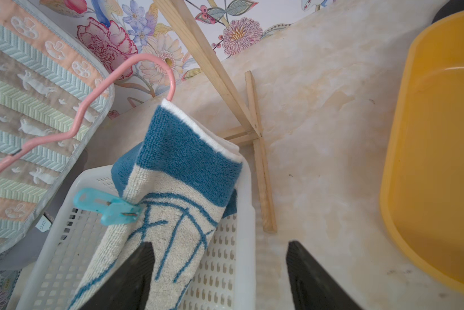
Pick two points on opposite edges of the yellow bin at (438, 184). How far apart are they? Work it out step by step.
Physical size ~ 23.1 cm
Edge pixels: (437, 21), (437, 279)
Size in pixels = 279 - 21 = 258 px
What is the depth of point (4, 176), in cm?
28.8
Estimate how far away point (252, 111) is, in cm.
31.9
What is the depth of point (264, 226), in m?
0.236
